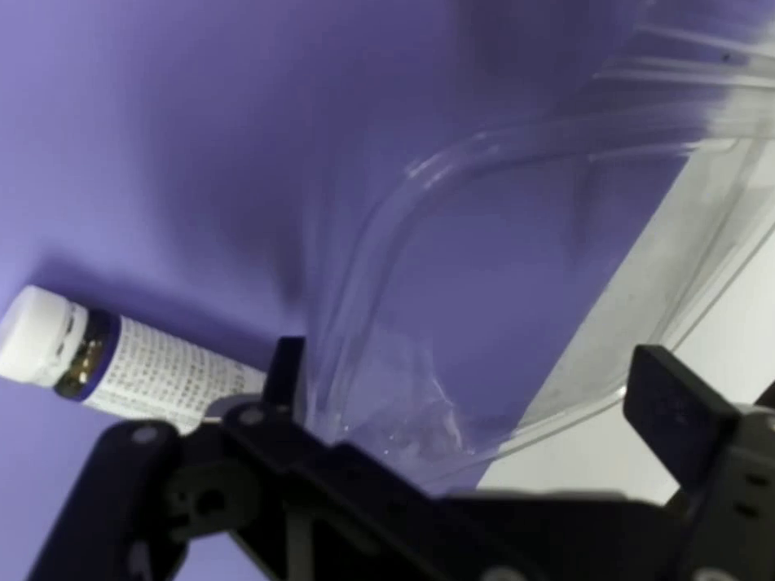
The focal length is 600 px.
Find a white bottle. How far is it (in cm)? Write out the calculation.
Location: (70, 349)
Opposite edges: (110, 413), (140, 323)
Apparent size = sqrt((140 - 110)^2 + (413 - 323)^2) = 95 px
True size ≈ 2.3 cm
Depth = focal length * true size / apparent size = 600 * 2.3 / 95 = 14.5 cm
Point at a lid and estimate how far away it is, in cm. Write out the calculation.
Location: (41, 328)
Opposite edges: (18, 381), (55, 294)
Apparent size = sqrt((55 - 18)^2 + (381 - 294)^2) = 95 px
True size ≈ 2.1 cm
Depth = focal length * true size / apparent size = 600 * 2.1 / 95 = 13.3 cm
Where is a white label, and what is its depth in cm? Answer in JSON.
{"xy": [168, 377], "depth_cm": 15.2}
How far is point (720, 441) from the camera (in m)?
0.120
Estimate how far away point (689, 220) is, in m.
0.227
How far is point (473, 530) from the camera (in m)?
0.078
